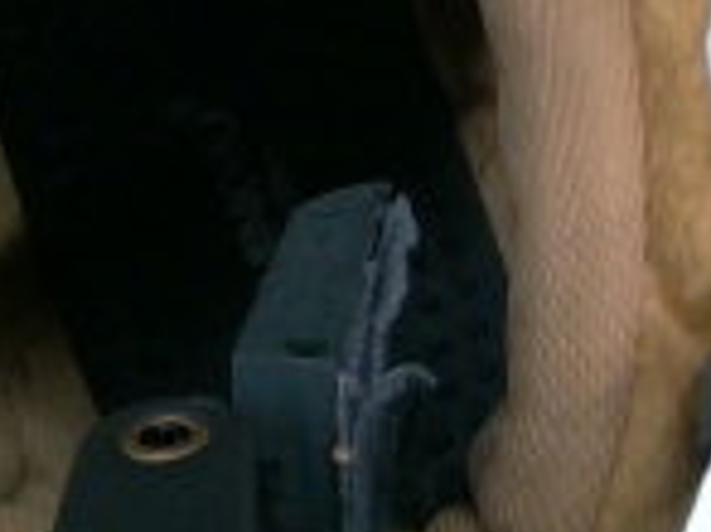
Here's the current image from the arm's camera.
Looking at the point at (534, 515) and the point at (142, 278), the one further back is the point at (142, 278).
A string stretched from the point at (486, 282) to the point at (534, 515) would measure eleven centimetres.
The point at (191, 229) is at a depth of twenty-one centimetres.
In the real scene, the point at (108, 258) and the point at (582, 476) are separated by thirteen centimetres, point to point.
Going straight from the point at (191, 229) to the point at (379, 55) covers five centimetres.
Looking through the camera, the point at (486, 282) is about twenty-one centimetres away.
